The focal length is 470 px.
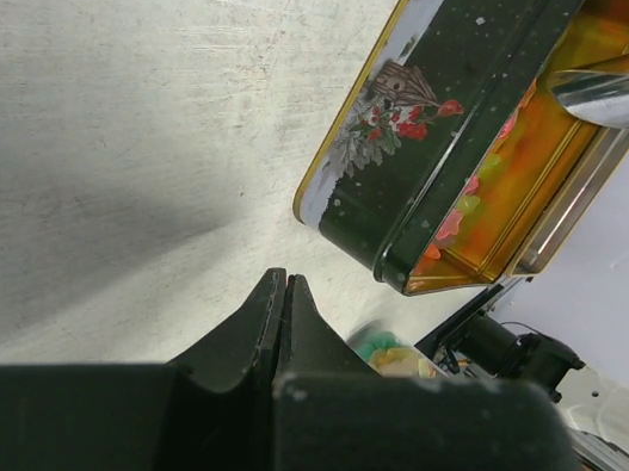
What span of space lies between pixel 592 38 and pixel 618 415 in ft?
1.299

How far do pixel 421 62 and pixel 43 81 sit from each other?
0.117 m

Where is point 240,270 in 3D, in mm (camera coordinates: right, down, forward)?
(-29, 14, 185)

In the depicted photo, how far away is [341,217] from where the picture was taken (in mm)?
173

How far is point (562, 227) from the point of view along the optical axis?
44.7cm

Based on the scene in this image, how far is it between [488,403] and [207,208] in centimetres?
13.0

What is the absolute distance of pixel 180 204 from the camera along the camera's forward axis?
0.142 meters

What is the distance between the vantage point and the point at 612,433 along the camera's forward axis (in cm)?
48.8

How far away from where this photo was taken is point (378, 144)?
16.6cm

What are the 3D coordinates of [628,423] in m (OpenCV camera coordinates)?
(0.316, 0.190, 0.478)

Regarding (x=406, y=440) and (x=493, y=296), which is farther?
(x=493, y=296)

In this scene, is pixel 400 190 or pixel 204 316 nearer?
pixel 400 190

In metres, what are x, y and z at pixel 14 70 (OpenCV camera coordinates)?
(-0.059, -0.033, 0.090)

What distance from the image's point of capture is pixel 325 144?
0.584ft

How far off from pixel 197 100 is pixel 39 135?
41mm

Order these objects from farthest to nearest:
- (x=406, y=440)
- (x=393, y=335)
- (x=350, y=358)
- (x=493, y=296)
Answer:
(x=493, y=296) → (x=393, y=335) → (x=350, y=358) → (x=406, y=440)

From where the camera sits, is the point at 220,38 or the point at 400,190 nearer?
the point at 220,38

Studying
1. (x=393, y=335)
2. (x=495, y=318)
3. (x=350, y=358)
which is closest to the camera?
(x=350, y=358)

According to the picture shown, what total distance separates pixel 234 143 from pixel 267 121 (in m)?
0.014

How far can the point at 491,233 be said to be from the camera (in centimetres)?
30.5

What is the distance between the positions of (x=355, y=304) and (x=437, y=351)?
12.13 inches

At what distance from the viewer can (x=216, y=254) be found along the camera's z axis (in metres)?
0.168

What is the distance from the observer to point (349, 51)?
16.1 centimetres
